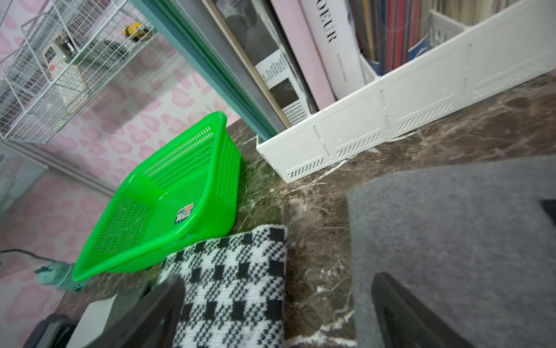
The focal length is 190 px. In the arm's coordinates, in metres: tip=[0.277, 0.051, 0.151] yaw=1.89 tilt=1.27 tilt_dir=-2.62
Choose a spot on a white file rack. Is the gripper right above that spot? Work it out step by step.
White file rack: pixel (495, 54)
Spot straight below the gripper: (357, 326)
Offset right in the image ≈ 0.203 m
Offset up in the image ≈ 0.187 m
Image right, in the arm's axes = (cos(yaw), sin(yaw)) = (cos(1.89), sin(1.89)) = (-0.314, 0.949)
Image up, in the arm's axes = (-sin(yaw), cos(yaw)) = (-0.949, -0.314)
Move = offset right × image right + offset up × image up = 0.203 × (-0.314, 0.949) + 0.187 × (-0.949, -0.314) = (-0.241, 0.134) m
Goal = tip + move = (0.277, 0.051) + (-0.241, 0.134) = (0.036, 0.185) m
Distance to move = √((-0.241)² + 0.134²) = 0.276 m
Lined up (within 0.02 m)? 0.276 ≥ 0.02, so no
